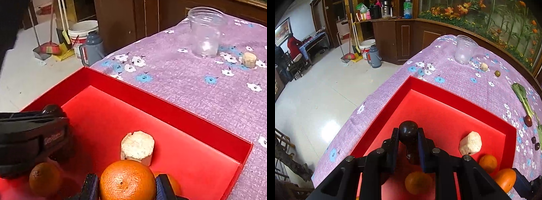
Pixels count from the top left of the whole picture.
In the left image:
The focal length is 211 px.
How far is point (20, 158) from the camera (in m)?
0.088
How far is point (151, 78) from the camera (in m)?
0.330
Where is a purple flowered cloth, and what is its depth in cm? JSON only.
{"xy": [248, 101], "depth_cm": 27.7}
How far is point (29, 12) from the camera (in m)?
2.983
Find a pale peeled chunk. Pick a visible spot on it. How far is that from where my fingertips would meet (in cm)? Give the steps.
Where the fingertips would meet: pixel (126, 182), depth ~ 12.9 cm
Pale peeled chunk: pixel (137, 147), depth ~ 19.2 cm
Ahead = object depth - fingertip depth = 19.2 - 12.9 = 6.3 cm
Right of the fingertips ~ 1.1 cm
Down from the fingertips ~ -1.6 cm
Distance = sqrt(ahead**2 + right**2 + down**2) = sqrt(6.3**2 + 1.1**2 + (-1.6)**2) = 6.6 cm
